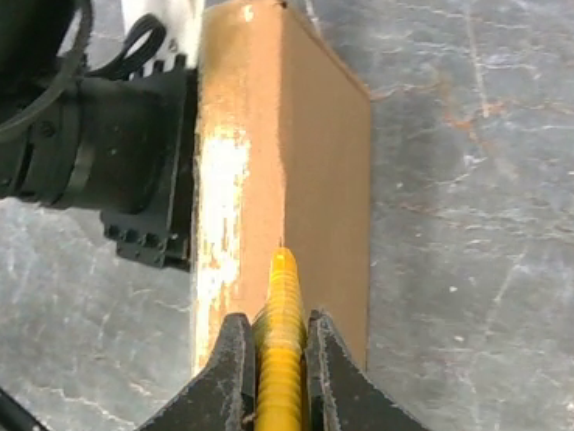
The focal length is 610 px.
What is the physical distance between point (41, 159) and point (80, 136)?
1.7 centimetres

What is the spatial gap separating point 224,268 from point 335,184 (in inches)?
2.98

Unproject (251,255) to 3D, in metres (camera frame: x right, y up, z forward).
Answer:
(-0.013, -0.014, 0.215)

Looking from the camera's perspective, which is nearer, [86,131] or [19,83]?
[19,83]

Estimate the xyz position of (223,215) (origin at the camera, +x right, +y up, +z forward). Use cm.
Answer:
(-2.3, 0.0, 21.9)

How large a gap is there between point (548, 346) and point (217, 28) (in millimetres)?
218

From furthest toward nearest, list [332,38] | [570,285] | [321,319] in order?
1. [332,38]
2. [570,285]
3. [321,319]

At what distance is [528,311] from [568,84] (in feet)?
0.38

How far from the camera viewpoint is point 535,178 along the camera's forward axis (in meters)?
0.31

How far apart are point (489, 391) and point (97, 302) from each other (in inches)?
9.71

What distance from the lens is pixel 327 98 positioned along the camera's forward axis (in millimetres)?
261

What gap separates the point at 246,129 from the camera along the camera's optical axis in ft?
0.71

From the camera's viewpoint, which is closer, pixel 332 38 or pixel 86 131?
pixel 86 131

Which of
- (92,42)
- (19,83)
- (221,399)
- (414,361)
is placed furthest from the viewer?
(92,42)

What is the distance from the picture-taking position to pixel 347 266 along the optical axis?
28.9 cm

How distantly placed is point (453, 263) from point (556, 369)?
0.07 m

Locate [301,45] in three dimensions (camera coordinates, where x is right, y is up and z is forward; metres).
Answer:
(0.005, 0.063, 0.233)

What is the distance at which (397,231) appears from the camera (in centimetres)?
33.2

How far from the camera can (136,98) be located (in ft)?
0.84

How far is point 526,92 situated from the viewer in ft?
1.04

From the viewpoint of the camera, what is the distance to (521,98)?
1.037ft

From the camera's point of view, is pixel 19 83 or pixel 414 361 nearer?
pixel 19 83

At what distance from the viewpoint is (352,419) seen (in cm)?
8.4
